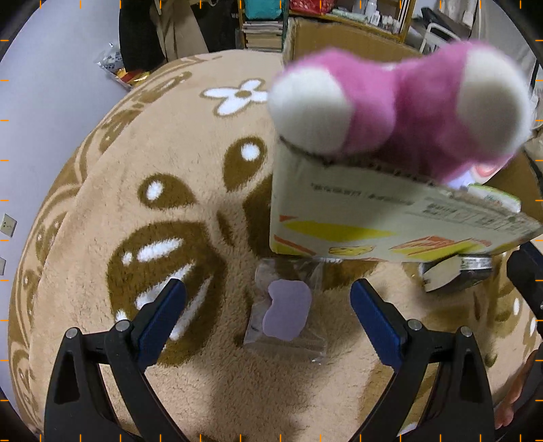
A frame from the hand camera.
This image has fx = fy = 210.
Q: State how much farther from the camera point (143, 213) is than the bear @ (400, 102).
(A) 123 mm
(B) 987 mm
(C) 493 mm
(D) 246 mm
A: (A)
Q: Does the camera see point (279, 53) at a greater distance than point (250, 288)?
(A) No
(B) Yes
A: (B)
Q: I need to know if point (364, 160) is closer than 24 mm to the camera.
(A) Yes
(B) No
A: (B)
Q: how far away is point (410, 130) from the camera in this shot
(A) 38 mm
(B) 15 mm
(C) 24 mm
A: (A)
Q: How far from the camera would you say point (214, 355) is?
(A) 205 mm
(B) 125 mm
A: (B)
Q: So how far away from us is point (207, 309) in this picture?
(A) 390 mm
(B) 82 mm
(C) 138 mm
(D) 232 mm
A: (C)
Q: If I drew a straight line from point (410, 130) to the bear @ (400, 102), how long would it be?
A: 7 mm
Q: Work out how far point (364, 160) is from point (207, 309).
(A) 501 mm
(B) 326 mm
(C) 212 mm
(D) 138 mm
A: (D)
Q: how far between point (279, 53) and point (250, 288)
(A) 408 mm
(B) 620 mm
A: (A)
